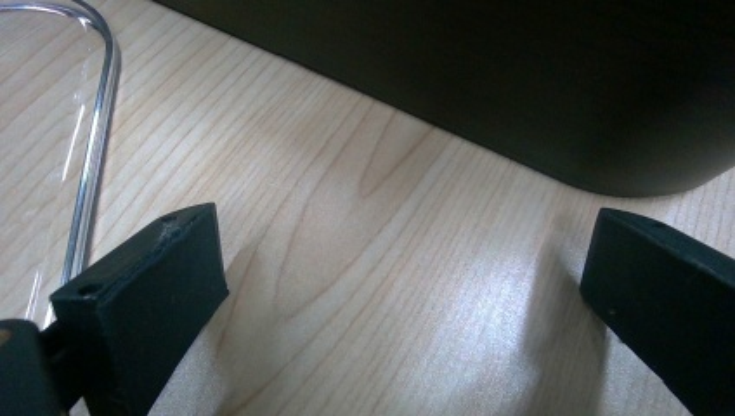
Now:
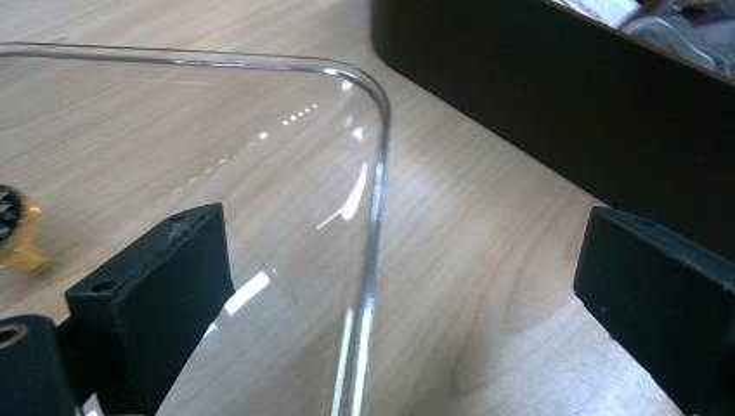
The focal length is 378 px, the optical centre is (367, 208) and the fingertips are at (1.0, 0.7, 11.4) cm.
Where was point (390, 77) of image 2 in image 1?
[126, 0]
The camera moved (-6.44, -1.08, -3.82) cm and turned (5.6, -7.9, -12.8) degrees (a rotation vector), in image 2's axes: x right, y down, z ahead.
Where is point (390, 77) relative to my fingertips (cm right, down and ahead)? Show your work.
Match in image 1: (126, 0)
Lens distortion: small
Without the rotation = (126, 0) rotated by (-5.6, 7.9, 12.8) degrees = (244, 20)
Disparity in x = 244 - 390 = -146 px
Pixels from centre = 244 - 367 = -123 px
Depth = (focal length * move right - pixels from centre * move ahead) / disparity = (378 * (-6.44) - (-123) * (-3.82)) / (-146) = (-2434.32 - 469.86) / (-146) = -2904.18 / (-146) = 19.9 cm
Right of the camera = (x - centre x) * depth / focal length = (390 - 367) * 19.9 / 378 = 1.2 cm
Down from the camera = (y - centre y) * depth / focal length = (77 - 208) * 19.9 / 378 = -6.9 cm
From the fingertips = (right, down, depth) - fingertips = (1.2, -6.9, 19.9) - (1.0, 0.7, 11.4) = (0.2, -7.6, 8.5) cm
Between the fingers? no
